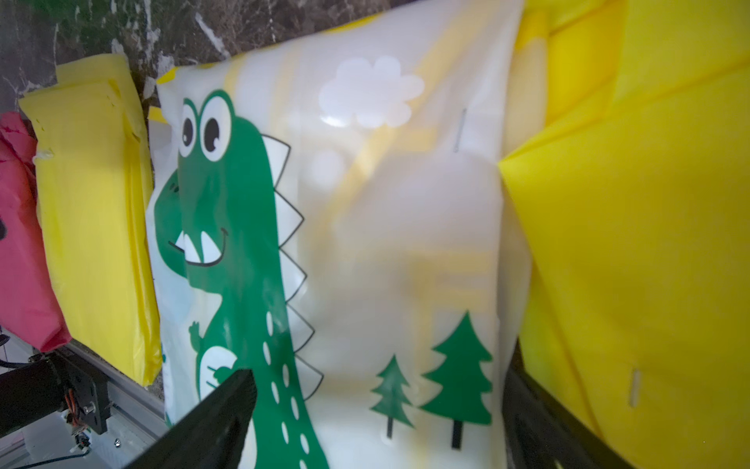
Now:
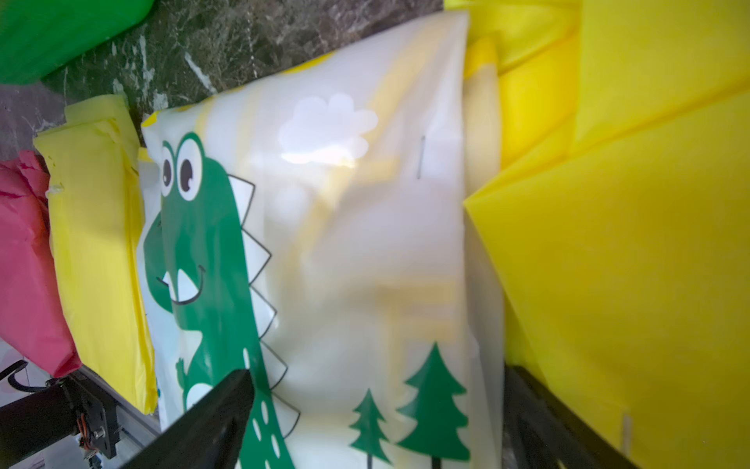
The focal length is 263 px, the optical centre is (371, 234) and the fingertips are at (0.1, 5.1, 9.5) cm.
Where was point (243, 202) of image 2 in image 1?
[277, 163]
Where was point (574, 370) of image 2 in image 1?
[591, 329]
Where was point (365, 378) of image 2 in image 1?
[391, 344]
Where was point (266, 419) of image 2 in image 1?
[286, 382]
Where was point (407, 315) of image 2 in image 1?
[439, 284]
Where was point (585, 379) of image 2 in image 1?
[600, 337]
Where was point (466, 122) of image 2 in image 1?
[509, 98]
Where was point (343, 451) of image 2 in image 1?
[364, 414]
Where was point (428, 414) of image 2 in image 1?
[453, 379]
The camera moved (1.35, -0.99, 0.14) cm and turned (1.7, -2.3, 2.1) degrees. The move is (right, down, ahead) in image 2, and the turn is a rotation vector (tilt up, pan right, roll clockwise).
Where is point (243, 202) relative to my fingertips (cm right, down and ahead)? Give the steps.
Same point in image 1: (277, 163)
Lens distortion: small
With the camera's turn undone = (277, 163) rotated by (-1.7, 2.3, -2.1) degrees = (287, 175)
Parallax in x = 287 - 243 = 44 px
Pixels from centre = 287 - 371 = -84 px
Depth = (focal length · move right - pixels from centre · move ahead) / parallax = (263 · 1.35 - (-84) · 0.14) / 44 = (355.05 - (-11.76)) / 44 = 366.81 / 44 = 8.3 cm
Right of the camera = (x - centre x) · depth / focal length = (243 - 371) · 8.3 / 263 = -4.0 cm
Down from the camera = (y - centre y) · depth / focal length = (202 - 234) · 8.3 / 263 = -1.0 cm
Offset = (right, down, depth) - fingertips = (-4.0, -1.0, 8.3) - (0.1, 5.1, 9.5) = (-4.1, -6.1, -1.2) cm
Between the fingers? no
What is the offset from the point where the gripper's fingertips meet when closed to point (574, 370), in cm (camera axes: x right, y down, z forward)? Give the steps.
Same point in image 1: (591, 329)
Lens distortion: small
With the camera's turn undone = (591, 329) rotated by (-1.7, 2.3, -2.1) degrees = (616, 333)
Parallax in x = 616 - 574 = 42 px
Pixels from centre = 616 - 371 = 245 px
Depth = (focal length · move right - pixels from centre · move ahead) / parallax = (263 · 1.35 - 245 · 0.14) / 42 = (355.05 - 34.3) / 42 = 320.75 / 42 = 7.6 cm
Right of the camera ≈ 5.9 cm
Down from the camera ≈ 3.7 cm
Offset = (right, down, depth) - fingertips = (5.9, 3.7, 7.6) - (0.1, 5.1, 9.5) = (5.8, -1.4, -1.9) cm
Between the fingers? no
